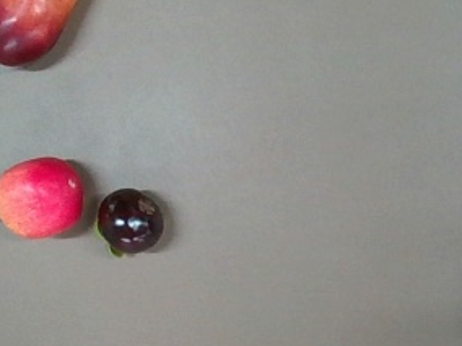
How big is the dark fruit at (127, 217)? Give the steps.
Real span ≈ 5.9 cm
Endpoints: (111, 195), (149, 248)
Span in pixels = √((149 − 111)² + (248 − 195)²) = 65 px
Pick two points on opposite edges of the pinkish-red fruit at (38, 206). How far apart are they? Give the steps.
Real span ≈ 7.2 cm
Endpoints: (38, 158), (38, 237)
Span in pixels = 237 − 158 = 79 px
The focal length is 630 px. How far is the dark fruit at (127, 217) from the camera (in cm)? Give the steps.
Depth = focal length × real span ÷ span in pixels = 630 × 5.9 ÷ 65 = 57.2 cm
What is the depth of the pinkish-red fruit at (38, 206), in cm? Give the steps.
Depth = focal length × real span ÷ span in pixels = 630 × 7.2 ÷ 79 = 57.4 cm
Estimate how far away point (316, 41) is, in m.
0.58
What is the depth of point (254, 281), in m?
0.62
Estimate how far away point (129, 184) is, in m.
0.62
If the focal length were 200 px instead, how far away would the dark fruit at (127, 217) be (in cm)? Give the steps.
Depth = focal length × real span ÷ span in pixels = 200 × 5.9 ÷ 65 = 18.2 cm
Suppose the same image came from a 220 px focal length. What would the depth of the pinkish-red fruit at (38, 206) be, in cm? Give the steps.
Depth = focal length × real span ÷ span in pixels = 220 × 7.2 ÷ 79 = 20.1 cm
